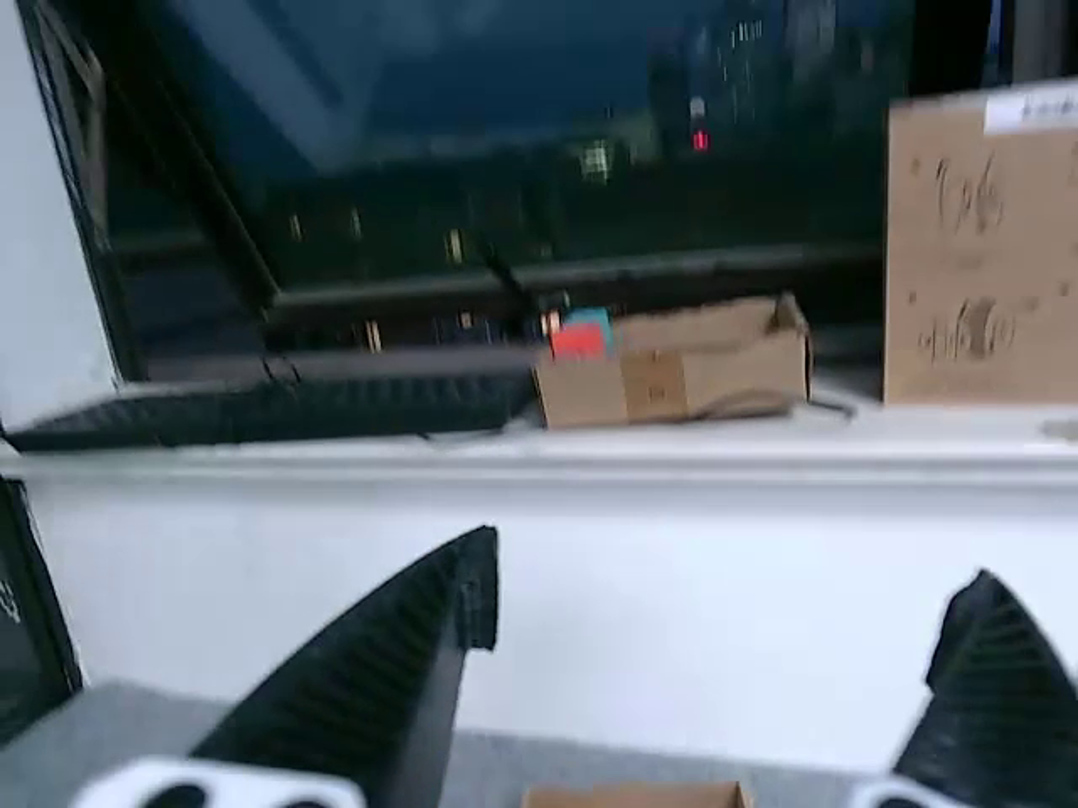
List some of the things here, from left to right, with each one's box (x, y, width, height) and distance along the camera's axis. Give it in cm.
black monitor: [0, 478, 83, 269], 74.8 cm
black keyboard: [7, 370, 529, 81], 60.1 cm
black monitor: [52, 0, 940, 347], 72.2 cm
cardboard box: [536, 296, 276, 132], 51.8 cm
red block: [551, 323, 55, 36], 61.0 cm
cardboard box: [884, 82, 194, 322], 50.1 cm

